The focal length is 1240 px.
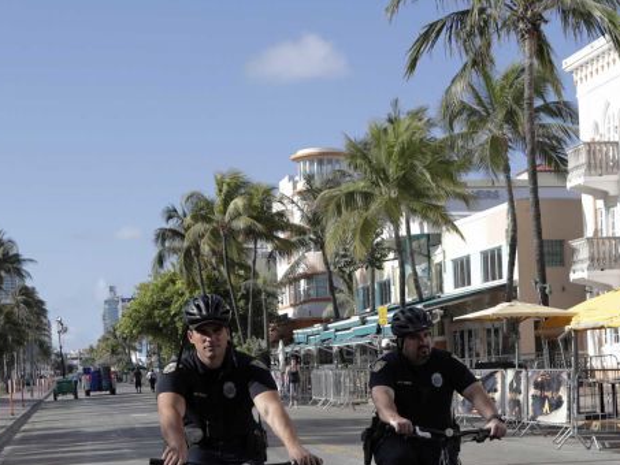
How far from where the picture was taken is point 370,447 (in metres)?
7.11

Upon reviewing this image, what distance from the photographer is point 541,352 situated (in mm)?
43226

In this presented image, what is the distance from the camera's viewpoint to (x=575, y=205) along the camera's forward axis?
47758mm

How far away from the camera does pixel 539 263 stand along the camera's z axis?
91.1 ft

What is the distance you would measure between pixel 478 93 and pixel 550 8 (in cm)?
1251

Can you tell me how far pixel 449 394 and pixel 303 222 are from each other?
71.1 m

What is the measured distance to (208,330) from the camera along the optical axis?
5877 millimetres

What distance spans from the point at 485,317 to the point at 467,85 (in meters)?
5.97

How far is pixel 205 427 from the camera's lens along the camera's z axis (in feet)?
19.1

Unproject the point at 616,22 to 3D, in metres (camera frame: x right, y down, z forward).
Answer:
(6.47, -4.41, 27.04)

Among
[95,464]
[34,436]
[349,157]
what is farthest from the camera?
[349,157]

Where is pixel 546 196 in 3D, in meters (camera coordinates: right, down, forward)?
(9.87, -1.48, 52.68)

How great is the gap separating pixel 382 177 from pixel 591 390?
22.9m

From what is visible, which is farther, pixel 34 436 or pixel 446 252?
pixel 446 252

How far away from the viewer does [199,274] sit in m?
74.9

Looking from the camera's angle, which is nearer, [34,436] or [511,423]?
[511,423]

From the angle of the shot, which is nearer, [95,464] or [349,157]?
[95,464]

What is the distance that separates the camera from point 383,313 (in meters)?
34.7

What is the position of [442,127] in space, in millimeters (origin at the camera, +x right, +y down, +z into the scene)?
(4944, -3878, 47216)

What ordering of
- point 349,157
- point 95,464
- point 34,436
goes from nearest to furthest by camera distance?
point 95,464 → point 34,436 → point 349,157

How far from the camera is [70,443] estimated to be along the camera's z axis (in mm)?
26675

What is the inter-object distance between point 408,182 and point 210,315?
3915cm

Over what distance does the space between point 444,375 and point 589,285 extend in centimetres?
3057
